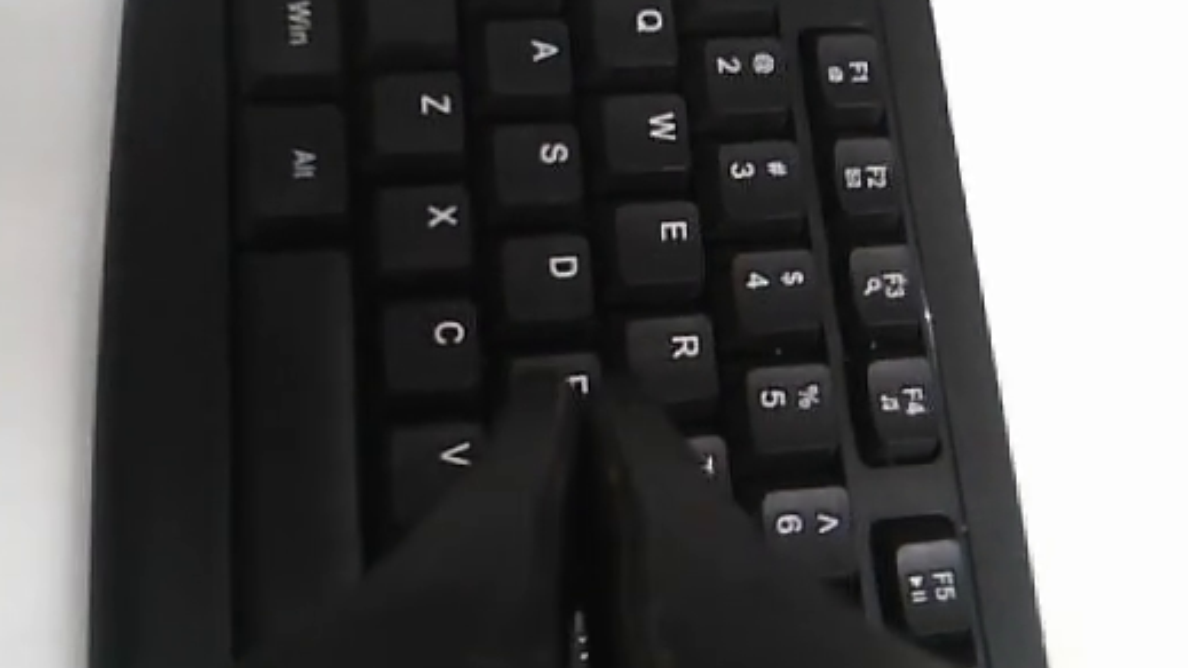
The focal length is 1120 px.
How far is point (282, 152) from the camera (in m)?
0.18
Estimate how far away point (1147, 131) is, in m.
0.23
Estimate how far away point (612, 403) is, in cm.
10.7
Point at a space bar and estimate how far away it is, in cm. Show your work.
Location: (298, 518)
Edge pixels: (236, 451), (355, 451)
Size in pixels = 355 - 236 = 119 px
Physical size: about 1.8 cm
Distance = focal length * physical size / size in pixels = 1120 * 1.8 / 119 = 16.9 cm
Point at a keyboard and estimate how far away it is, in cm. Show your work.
Location: (490, 101)
Edge pixels: (107, 282), (972, 249)
Size in pixels = sqrt((972 - 107)^2 + (282 - 249)^2) = 866 px
Physical size: about 14.3 cm
Distance = focal length * physical size / size in pixels = 1120 * 14.3 / 866 = 18.5 cm
